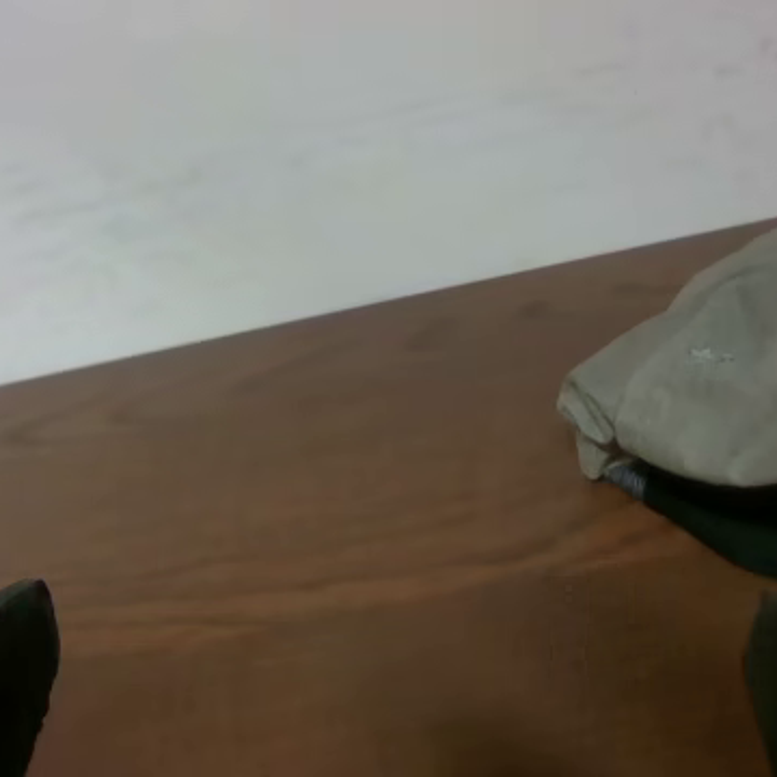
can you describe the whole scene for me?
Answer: a wood-grained surface fills the lower part of the view, with a pale, blurry area beyond its slanted edge. a bunched-up piece of greyish fabric with a dark part underneath sits at the right, partly cut off by the frame. dark gripper tips show at the lower left and right edges.
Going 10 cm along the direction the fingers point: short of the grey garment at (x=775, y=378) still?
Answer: yes
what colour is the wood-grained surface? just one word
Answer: brown
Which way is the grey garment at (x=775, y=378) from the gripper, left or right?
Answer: right
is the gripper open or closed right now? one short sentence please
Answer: the gripper is open, with its dark fingertips far apart at the left and right edges.
